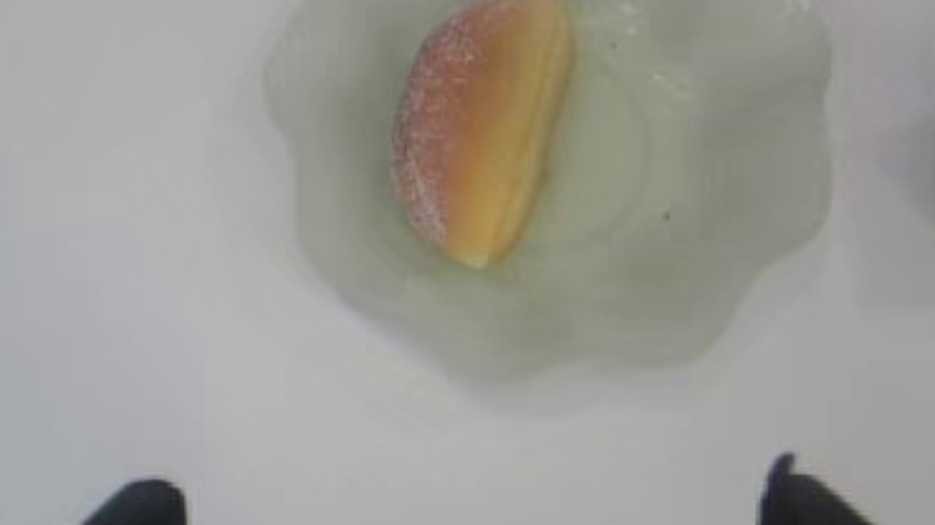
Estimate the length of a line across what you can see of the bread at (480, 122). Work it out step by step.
Real size ≈ 6.0 cm
Edges: (403, 101), (549, 142)
Apparent size = √((549 - 403)² + (142 - 101)²) = 152 px
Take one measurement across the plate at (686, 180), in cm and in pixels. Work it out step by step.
Real size ≈ 21.0 cm
Edges: (283, 132), (824, 83)
Apparent size = √((824 - 283)² + (132 - 83)²) = 543 px
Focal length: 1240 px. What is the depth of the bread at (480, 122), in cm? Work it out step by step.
Distance from the camera = focal length × real size / apparent size = 1240 × 6.0 / 152 = 48.9 cm
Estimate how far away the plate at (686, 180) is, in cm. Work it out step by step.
Distance from the camera = focal length × real size / apparent size = 1240 × 21.0 / 543 = 48.0 cm
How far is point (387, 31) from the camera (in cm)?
51.4
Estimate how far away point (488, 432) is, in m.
0.495
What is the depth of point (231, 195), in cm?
52.3
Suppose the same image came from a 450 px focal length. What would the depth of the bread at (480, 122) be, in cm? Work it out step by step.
Distance from the camera = focal length × real size / apparent size = 450 × 6.0 / 152 = 17.8 cm
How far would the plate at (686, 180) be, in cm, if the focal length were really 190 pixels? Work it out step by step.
Distance from the camera = focal length × real size / apparent size = 190 × 21.0 / 543 = 7.3 cm
